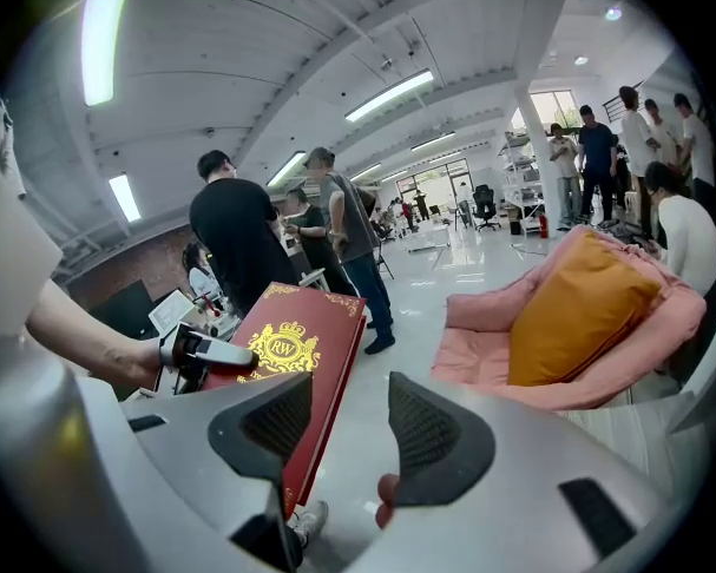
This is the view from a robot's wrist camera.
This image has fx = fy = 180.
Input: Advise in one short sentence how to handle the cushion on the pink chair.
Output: Grip it gently by an edge or corner, since it looks soft and will give when squeezed.
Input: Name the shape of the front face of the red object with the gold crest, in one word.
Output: Rectangular
Input: which one is more distant pixel (387, 144) or pixel (391, 366)
Output: pixel (387, 144)
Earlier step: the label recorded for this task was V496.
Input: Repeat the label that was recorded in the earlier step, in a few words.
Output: The label was V496.
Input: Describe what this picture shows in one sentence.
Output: A wide-angle view from a gripper shows a red item with gold decoration held up close in a bright, white-ceilinged room, with a pink chair and several people standing around.
Input: What is the distance between the camera and the book at (289, 343)?
Output: roughly 0.7 ft
